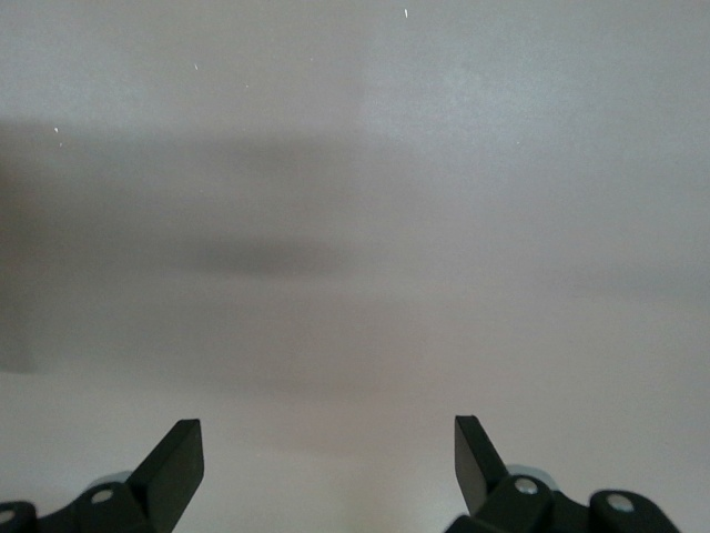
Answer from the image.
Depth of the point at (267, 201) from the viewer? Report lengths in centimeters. 43.2
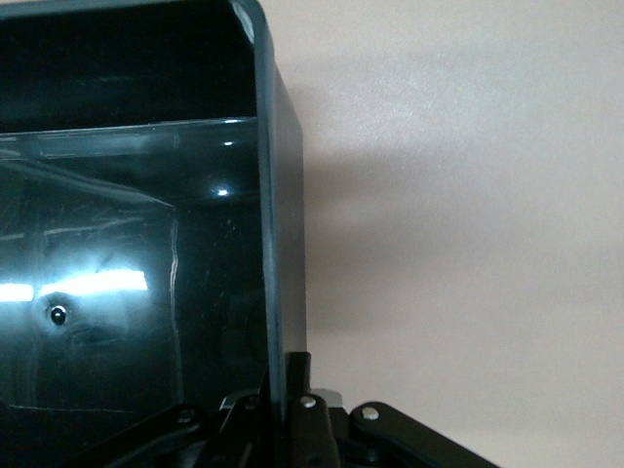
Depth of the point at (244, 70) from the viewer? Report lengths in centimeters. 13.9
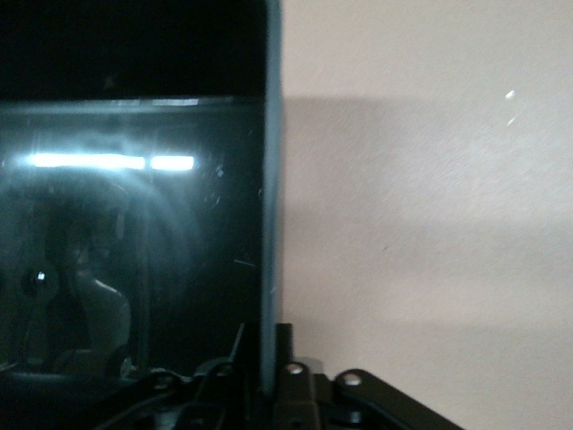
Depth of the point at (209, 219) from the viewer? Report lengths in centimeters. 21.0
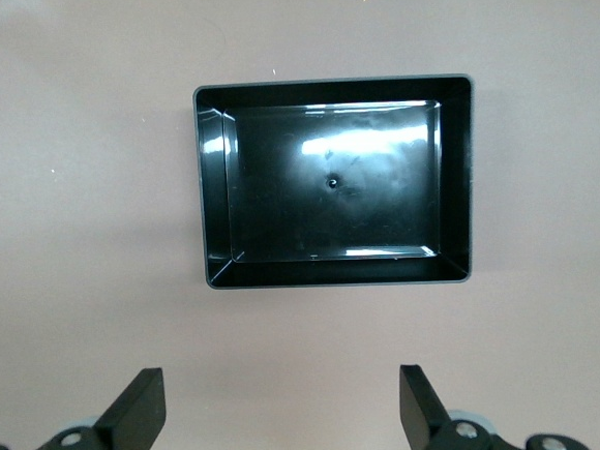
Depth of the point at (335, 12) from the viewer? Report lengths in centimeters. 53.6
